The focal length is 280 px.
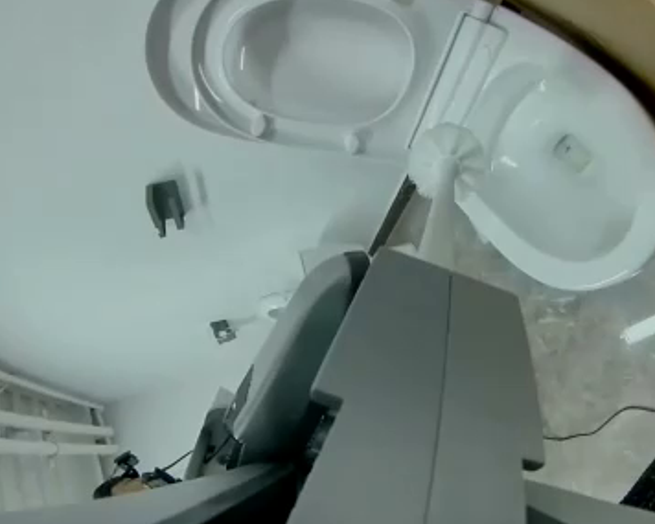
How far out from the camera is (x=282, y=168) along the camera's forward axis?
3.585 feet

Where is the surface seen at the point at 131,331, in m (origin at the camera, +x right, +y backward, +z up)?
(-1.311, -1.636, -0.393)

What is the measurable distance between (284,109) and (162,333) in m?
1.79

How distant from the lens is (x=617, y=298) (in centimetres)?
53.7

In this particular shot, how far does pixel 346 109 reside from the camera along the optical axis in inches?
22.62

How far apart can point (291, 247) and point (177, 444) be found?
100.04 inches

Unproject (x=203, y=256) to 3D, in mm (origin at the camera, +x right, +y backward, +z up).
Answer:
(-610, -1353, 43)

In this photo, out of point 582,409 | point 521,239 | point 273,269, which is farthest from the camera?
point 273,269

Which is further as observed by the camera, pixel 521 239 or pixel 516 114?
pixel 516 114

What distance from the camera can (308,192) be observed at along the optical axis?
4.051 ft

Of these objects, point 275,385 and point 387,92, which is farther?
point 387,92

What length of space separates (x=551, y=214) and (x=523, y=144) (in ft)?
0.61

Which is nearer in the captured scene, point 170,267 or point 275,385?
point 275,385

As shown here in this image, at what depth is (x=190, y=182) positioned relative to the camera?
1.01 metres

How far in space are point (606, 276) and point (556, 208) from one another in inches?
11.42

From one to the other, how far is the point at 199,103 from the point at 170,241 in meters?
0.83

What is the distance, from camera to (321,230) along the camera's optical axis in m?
1.48

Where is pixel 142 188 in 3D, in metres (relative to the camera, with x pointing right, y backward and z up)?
(-0.662, -0.947, 0.289)

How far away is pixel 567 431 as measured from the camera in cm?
63.6

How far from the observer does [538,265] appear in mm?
408

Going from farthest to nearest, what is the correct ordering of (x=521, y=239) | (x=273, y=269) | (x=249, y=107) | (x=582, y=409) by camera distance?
(x=273, y=269) → (x=582, y=409) → (x=249, y=107) → (x=521, y=239)

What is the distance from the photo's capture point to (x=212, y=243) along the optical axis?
51.36 inches

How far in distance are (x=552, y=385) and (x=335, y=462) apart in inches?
43.25
